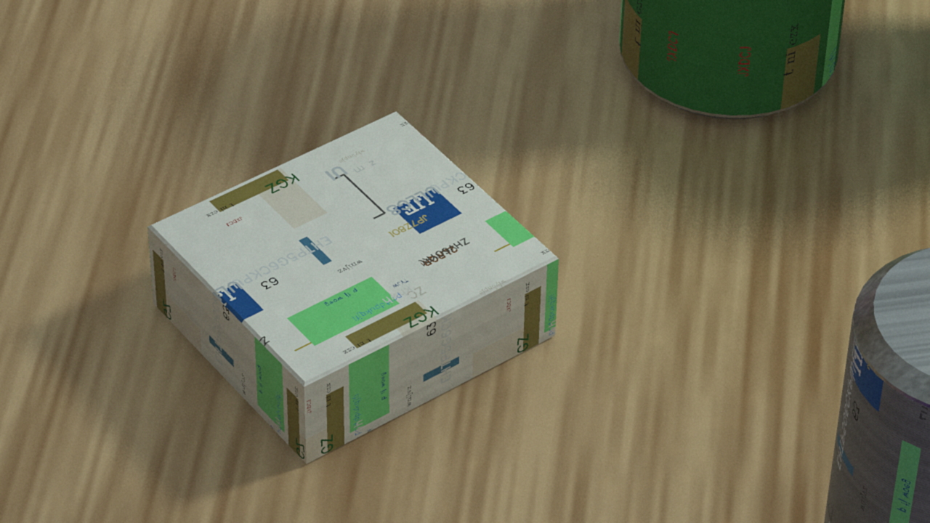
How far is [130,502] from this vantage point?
0.808 meters

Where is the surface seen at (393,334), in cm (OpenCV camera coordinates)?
(-1.9, 1.9, 81.1)

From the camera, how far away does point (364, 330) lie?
0.812 metres

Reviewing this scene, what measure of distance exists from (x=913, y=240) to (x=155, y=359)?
218mm

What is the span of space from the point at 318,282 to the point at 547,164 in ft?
0.356

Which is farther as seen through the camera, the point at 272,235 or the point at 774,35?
the point at 774,35

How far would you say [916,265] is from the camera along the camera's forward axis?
68.1cm

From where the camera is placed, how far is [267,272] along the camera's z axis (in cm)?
82.8

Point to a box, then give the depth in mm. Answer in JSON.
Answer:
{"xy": [352, 284], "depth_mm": 825}

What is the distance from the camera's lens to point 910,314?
2.197ft

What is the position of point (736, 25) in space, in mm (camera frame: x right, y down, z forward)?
(78, -68, 893)

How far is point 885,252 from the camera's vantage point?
88.1cm

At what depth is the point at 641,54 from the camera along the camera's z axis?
3.017ft

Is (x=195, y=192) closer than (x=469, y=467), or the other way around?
(x=469, y=467)

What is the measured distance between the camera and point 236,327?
2.685 feet

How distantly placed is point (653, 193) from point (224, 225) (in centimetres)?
13.3

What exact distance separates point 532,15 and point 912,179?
0.433ft

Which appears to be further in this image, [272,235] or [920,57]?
[920,57]
